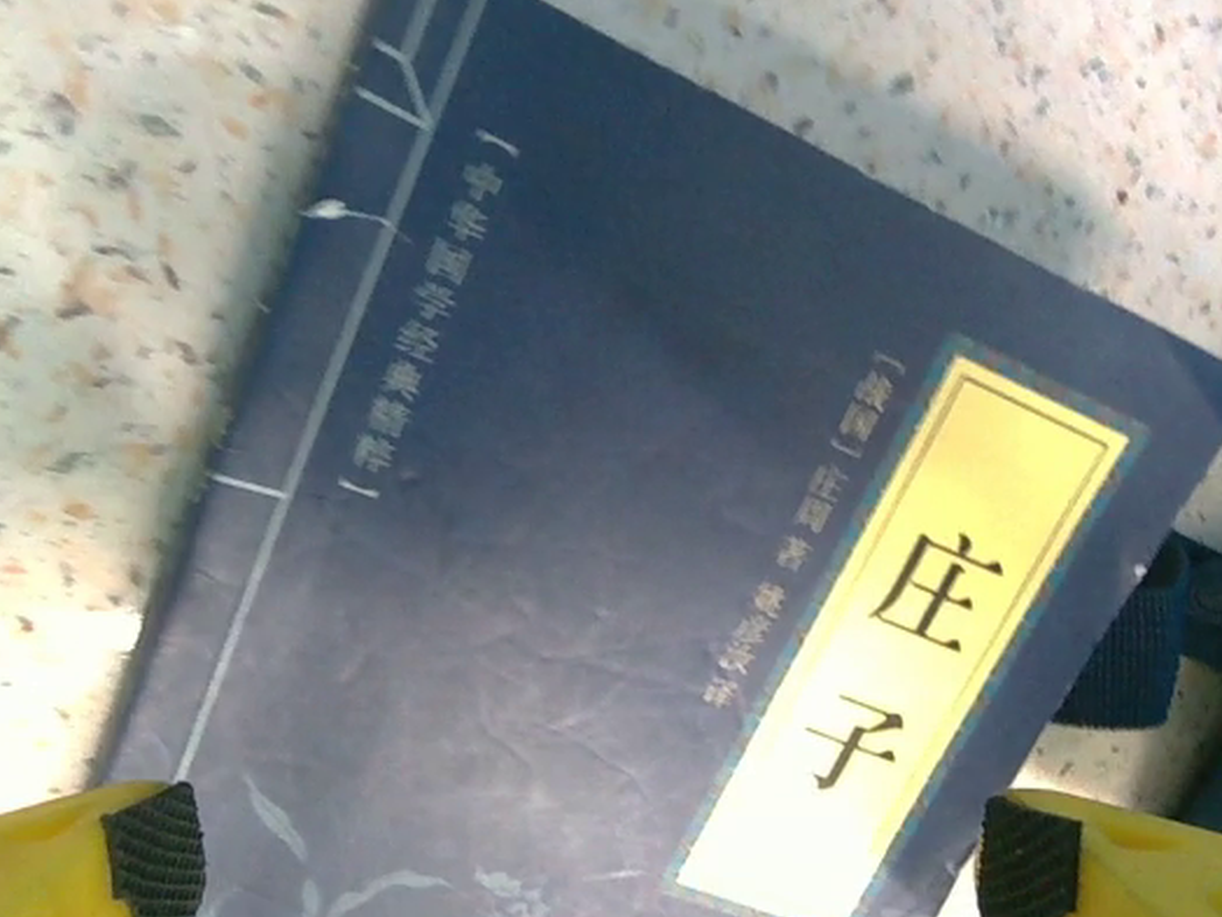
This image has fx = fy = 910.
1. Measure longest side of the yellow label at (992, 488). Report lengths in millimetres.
92 millimetres
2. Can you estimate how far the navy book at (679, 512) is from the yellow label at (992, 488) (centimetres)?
4.6 centimetres
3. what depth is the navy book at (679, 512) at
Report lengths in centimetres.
12.7 centimetres
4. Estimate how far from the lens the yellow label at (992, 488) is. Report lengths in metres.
0.131 metres
